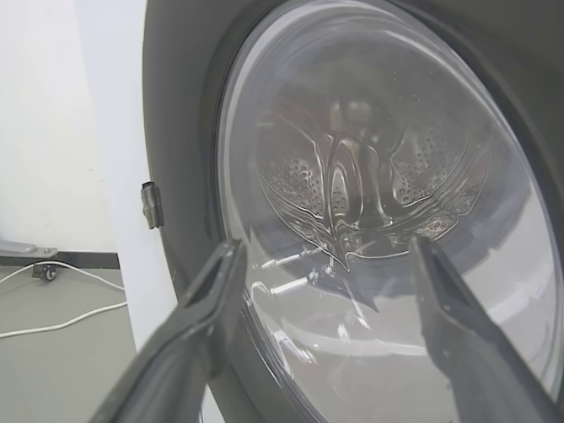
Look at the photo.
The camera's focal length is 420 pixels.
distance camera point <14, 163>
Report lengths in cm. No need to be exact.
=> Approximately 115 centimetres.
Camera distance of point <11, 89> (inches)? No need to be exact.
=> Roughly 42 inches from the viewpoint.
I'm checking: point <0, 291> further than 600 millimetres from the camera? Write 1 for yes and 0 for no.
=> 1
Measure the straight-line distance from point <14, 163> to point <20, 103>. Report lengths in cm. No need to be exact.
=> About 17 centimetres, straight-line.
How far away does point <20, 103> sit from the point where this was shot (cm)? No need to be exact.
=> Roughly 108 centimetres.
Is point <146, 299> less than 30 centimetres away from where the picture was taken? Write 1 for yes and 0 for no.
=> 0
